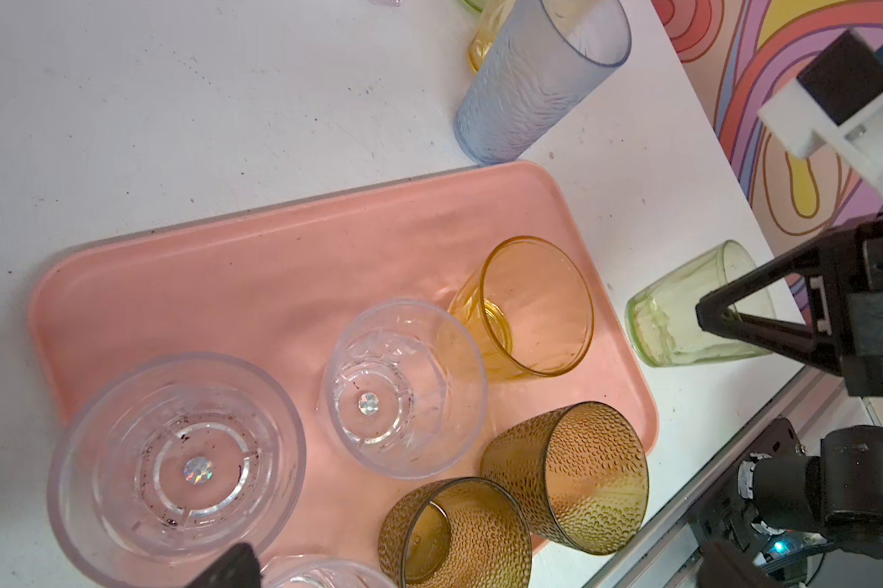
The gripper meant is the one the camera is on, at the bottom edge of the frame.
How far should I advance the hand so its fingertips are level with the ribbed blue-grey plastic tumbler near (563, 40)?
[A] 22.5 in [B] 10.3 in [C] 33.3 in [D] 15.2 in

[B] 10.3 in

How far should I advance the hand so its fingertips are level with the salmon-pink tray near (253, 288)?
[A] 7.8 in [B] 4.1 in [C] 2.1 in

[A] 7.8 in

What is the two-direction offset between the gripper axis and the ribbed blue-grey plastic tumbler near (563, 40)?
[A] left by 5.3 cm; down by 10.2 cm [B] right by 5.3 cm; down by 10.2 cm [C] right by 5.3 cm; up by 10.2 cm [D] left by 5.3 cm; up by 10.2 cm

[C] right by 5.3 cm; up by 10.2 cm

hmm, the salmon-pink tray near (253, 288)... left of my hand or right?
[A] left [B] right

[A] left

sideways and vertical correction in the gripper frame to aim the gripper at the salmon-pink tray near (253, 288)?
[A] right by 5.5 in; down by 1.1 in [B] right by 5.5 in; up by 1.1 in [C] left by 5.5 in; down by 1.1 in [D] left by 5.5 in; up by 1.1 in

[C] left by 5.5 in; down by 1.1 in

